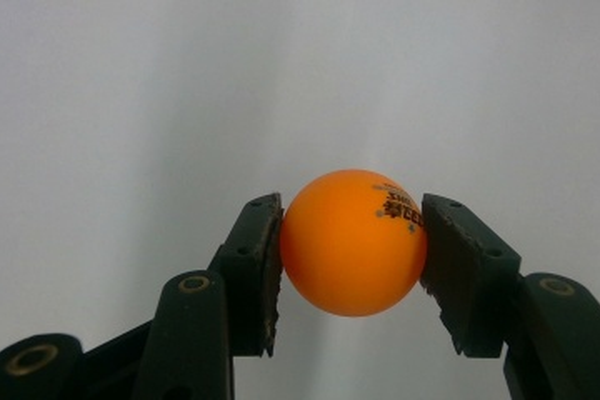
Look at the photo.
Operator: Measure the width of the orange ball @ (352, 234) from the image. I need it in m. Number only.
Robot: 0.033
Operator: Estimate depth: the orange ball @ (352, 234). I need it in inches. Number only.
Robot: 3.0
